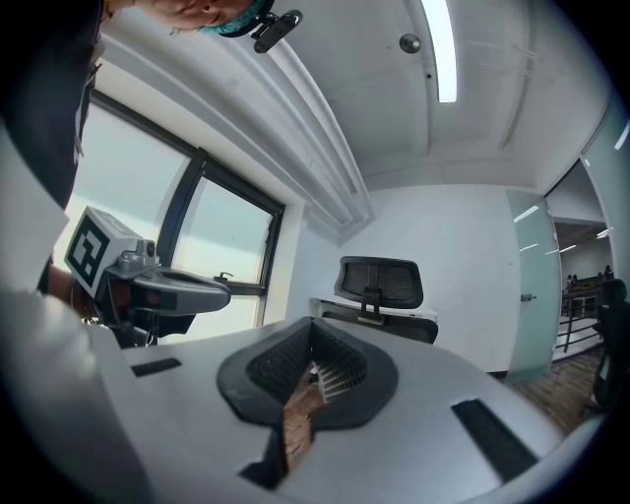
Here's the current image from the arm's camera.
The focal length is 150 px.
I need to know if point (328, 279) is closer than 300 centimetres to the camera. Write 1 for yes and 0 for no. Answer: 1
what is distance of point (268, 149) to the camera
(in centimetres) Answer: 102.3 centimetres.
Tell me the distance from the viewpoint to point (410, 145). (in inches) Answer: 75.6 inches.
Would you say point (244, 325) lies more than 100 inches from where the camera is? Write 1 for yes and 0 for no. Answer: 0
